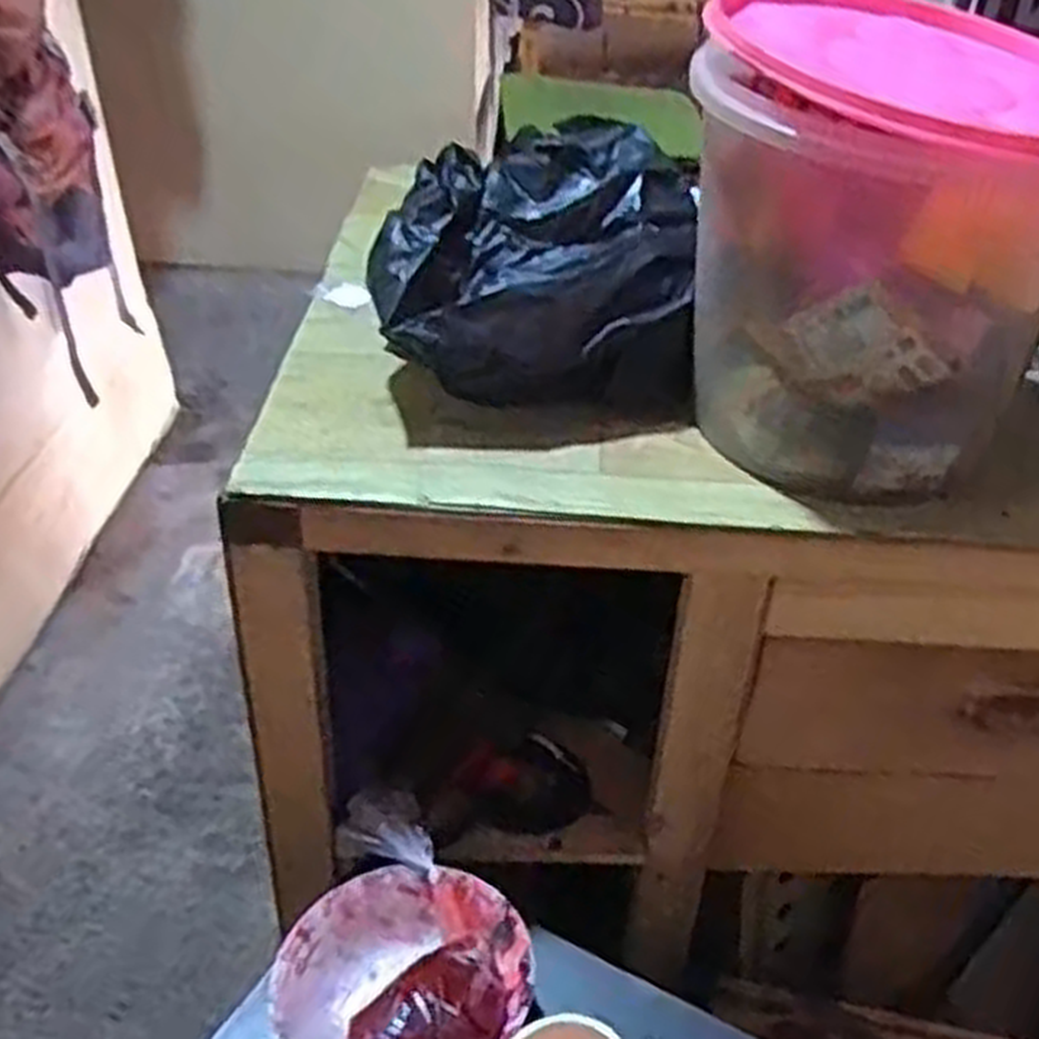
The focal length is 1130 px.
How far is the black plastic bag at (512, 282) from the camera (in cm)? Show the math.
Edges: (365, 263), (694, 263)
Physical size ≈ 22.4 cm
Size in pixels = 694 − 365 = 329 px
Distance from the camera = focal length × physical size / size in pixels = 1130 × 22.4 / 329 = 76.9 cm
